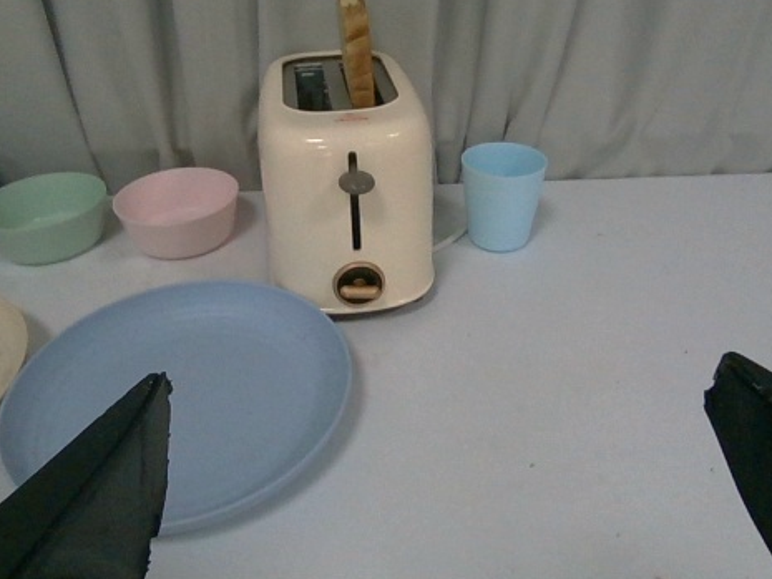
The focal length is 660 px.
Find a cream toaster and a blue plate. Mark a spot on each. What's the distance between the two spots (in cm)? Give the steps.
Cream toaster: at (346, 170), depth ≈ 46.4 cm
Blue plate: at (256, 365), depth ≈ 48.9 cm
Difference in the image plane ≈ 15.7 cm
Depth difference = 48.9 - 46.4 = 2.5 cm
Straight-line distance = √(difference in the image plane² + depth difference²) = √(15.7² + 2.5²) = 15.9 cm
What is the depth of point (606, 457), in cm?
41.3
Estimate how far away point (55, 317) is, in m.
0.550
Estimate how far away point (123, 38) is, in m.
0.625
